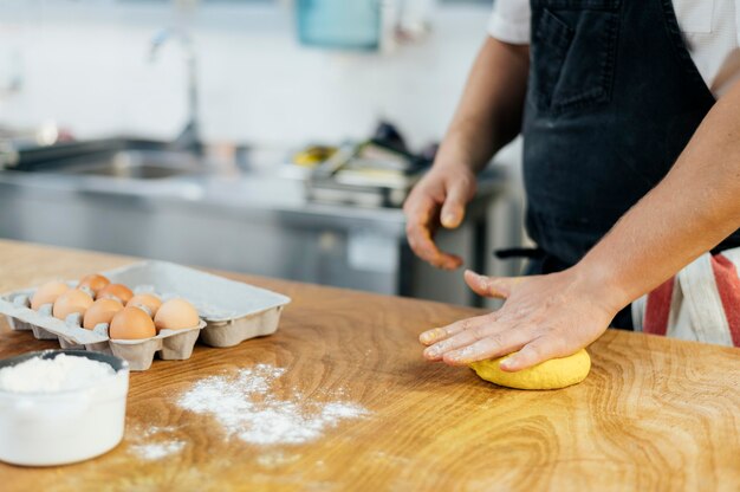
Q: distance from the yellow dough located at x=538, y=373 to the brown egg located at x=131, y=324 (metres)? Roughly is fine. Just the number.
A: 0.5
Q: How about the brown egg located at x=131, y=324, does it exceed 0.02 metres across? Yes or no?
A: yes
